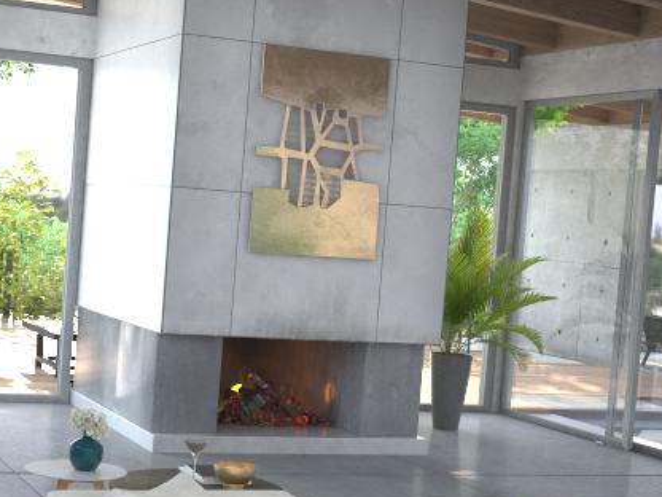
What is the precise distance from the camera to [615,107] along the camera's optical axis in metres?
11.3

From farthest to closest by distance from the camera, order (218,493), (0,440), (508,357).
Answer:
1. (508,357)
2. (0,440)
3. (218,493)

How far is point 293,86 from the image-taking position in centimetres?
923

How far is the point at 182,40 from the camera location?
8.94 metres

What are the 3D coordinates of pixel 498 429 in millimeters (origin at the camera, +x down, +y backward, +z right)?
(1459, -11470, 1347)

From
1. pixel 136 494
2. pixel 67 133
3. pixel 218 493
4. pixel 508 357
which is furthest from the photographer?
pixel 508 357

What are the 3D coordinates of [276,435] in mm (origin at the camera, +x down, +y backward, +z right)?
(1253, -9418, -370)

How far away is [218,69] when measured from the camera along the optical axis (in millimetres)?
9055

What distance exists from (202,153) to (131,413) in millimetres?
1873

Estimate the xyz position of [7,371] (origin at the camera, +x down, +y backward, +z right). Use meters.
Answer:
(0.95, -10.72, -2.50)

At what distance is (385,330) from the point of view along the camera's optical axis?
966cm

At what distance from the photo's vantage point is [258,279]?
924 centimetres

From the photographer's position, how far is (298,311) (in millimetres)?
9379

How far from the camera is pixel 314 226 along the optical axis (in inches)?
368

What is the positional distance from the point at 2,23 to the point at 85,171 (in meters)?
1.28

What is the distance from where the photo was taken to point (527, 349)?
12.2m

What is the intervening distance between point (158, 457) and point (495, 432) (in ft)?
11.3

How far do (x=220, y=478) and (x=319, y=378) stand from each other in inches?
186

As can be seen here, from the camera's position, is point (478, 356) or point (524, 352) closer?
point (524, 352)

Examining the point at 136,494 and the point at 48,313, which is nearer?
the point at 136,494

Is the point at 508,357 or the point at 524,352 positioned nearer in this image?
the point at 524,352

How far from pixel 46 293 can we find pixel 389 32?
3.39 meters

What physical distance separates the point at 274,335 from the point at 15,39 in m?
3.20
